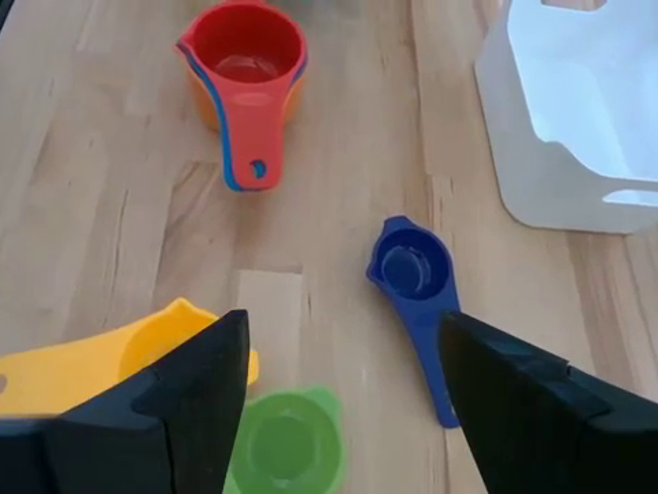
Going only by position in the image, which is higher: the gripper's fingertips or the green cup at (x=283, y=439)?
The gripper's fingertips
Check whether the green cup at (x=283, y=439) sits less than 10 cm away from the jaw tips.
No
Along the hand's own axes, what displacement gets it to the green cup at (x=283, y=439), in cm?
Left: 2.5 cm / down: 12.4 cm / forward: 9.2 cm
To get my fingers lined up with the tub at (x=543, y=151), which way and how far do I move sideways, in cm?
Right: 14.6 cm
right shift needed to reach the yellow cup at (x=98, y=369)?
No
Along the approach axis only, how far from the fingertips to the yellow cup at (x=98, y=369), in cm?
About 9.4 cm
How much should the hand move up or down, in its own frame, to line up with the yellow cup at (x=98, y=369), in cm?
Down: 8.1 cm
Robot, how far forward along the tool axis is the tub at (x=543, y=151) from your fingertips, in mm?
About 203 mm
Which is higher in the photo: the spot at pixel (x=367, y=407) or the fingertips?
The fingertips
